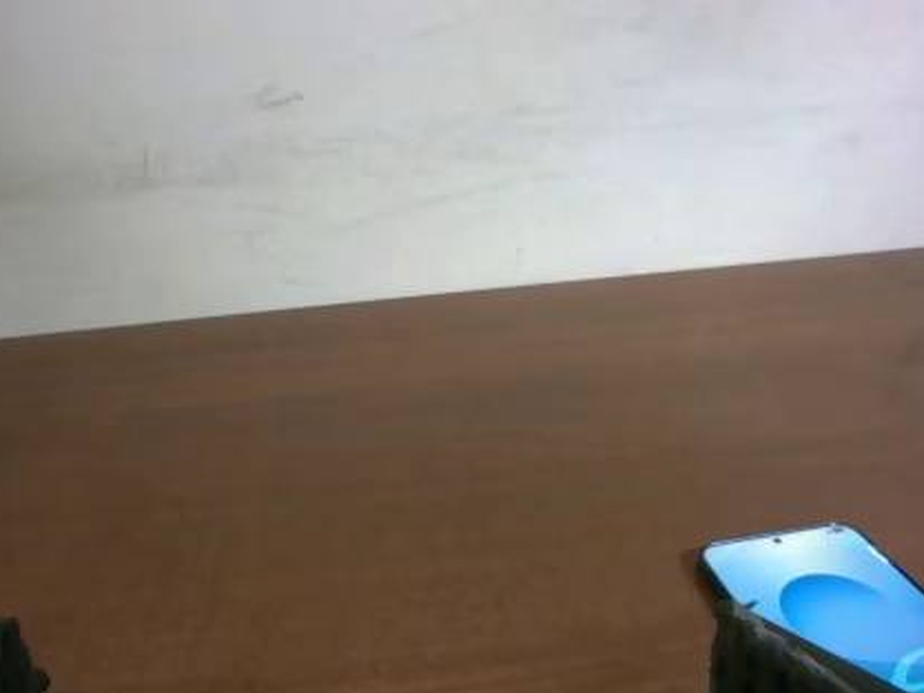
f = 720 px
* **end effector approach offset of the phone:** 17 centimetres.
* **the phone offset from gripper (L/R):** 19 centimetres right.
